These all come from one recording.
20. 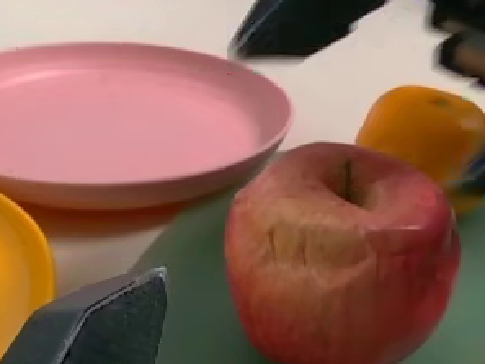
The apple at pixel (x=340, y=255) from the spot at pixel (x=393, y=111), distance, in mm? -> 131 mm
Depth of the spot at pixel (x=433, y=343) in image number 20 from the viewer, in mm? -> 228 mm
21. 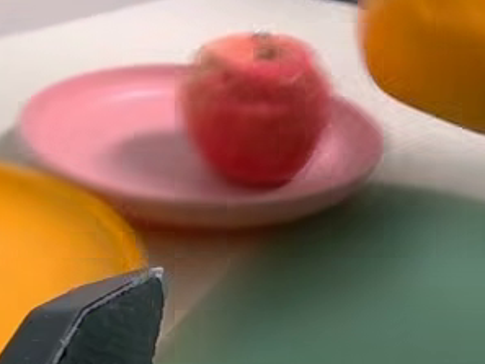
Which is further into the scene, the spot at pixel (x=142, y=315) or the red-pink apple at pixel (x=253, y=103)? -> the red-pink apple at pixel (x=253, y=103)
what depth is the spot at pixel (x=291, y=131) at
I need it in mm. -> 318 mm
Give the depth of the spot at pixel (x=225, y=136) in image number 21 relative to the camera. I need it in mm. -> 318 mm
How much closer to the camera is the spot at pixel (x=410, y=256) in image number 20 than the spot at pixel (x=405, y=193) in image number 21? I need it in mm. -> 171 mm
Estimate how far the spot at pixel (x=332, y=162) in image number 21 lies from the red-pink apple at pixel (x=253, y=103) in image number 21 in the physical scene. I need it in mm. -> 72 mm
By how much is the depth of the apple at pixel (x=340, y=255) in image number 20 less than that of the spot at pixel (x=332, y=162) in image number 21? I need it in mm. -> 182 mm
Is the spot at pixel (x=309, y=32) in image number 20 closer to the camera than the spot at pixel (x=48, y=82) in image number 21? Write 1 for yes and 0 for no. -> 1
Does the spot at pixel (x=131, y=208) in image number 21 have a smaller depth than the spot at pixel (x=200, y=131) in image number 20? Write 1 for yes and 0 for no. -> 1
